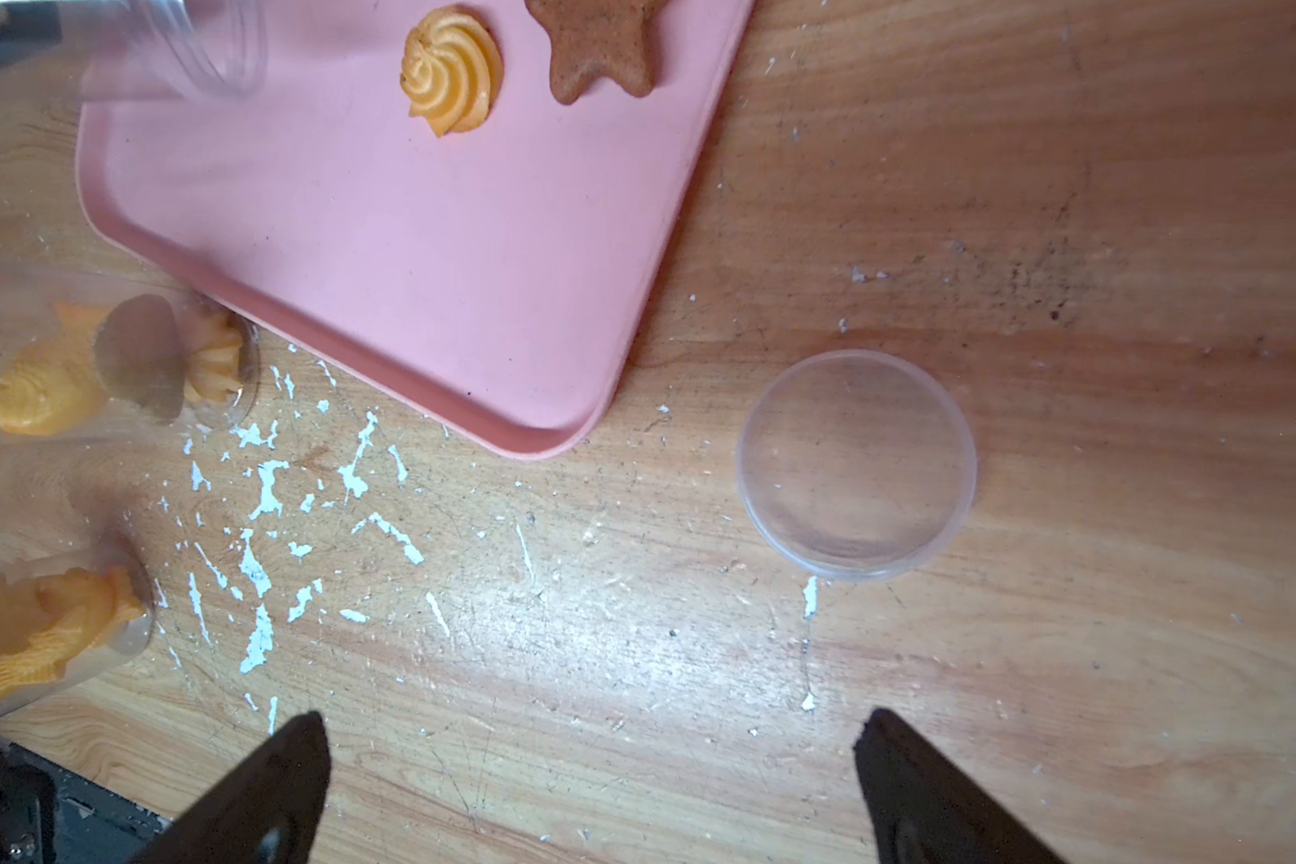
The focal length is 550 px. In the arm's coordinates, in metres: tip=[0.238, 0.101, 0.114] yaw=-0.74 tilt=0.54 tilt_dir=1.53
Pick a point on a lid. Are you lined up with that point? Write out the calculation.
Lid: pixel (857, 463)
Spot straight below the gripper: (702, 571)
Gap right in the picture ≈ 0.048 m
Gap up in the picture ≈ 0.037 m
Picture right, in the arm's axes = (cos(yaw), sin(yaw)) = (cos(-0.74), sin(-0.74)) = (0.738, -0.674)
Picture up, in the arm's axes = (-sin(yaw), cos(yaw)) = (0.674, 0.738)
Move = gap right · picture right + gap up · picture up = 0.048 · (0.738, -0.674) + 0.037 · (0.674, 0.738) = (0.060, -0.005) m
New position = tip + move = (0.238, 0.101) + (0.060, -0.005) = (0.298, 0.096) m
Length of the move = √(0.060² + (-0.005)²) = 0.060 m
Lined up (within 0.02 m)? 0.060 ≥ 0.02, so no
